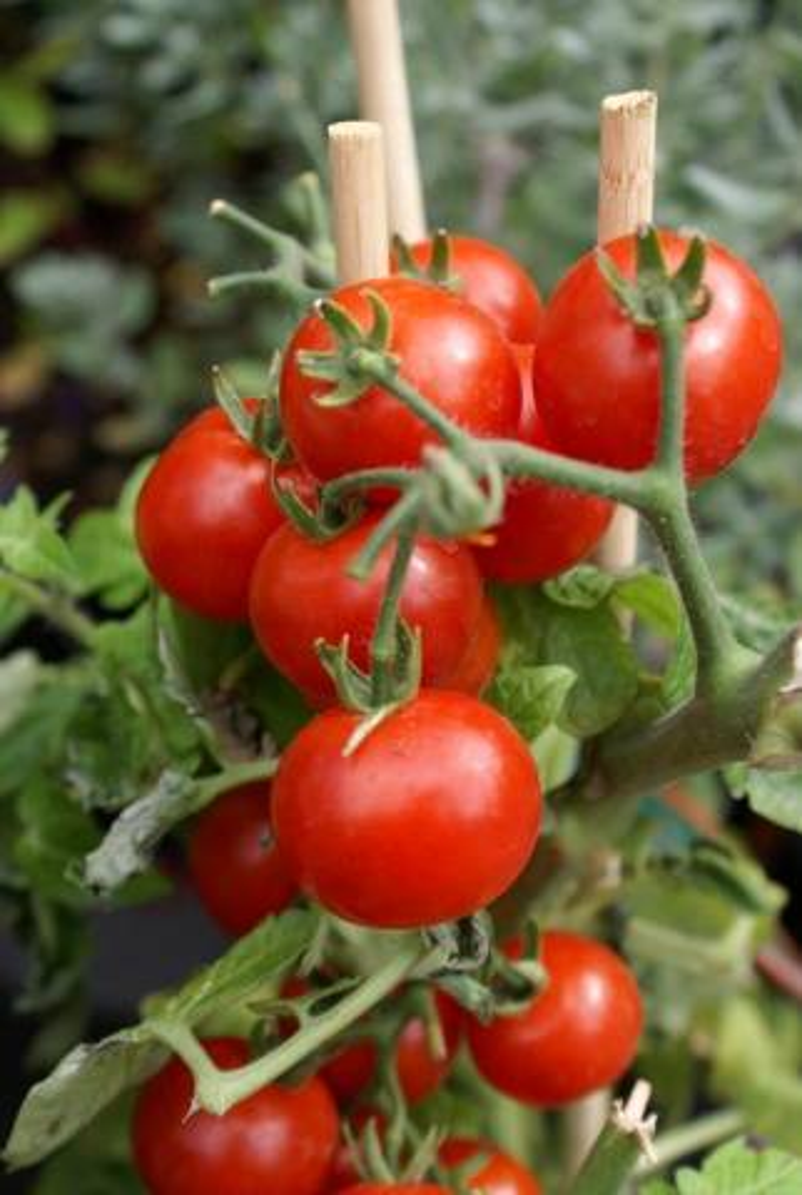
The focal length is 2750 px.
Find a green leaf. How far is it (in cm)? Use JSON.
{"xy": [591, 668], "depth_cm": 46.8}
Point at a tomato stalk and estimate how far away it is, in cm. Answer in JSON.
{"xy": [295, 1046], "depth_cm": 42.9}
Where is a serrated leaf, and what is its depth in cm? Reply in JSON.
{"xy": [140, 830], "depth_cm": 46.1}
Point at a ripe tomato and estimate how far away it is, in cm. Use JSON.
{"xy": [409, 812], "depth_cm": 40.5}
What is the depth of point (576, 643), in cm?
47.1
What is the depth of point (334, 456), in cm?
41.2
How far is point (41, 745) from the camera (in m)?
0.547
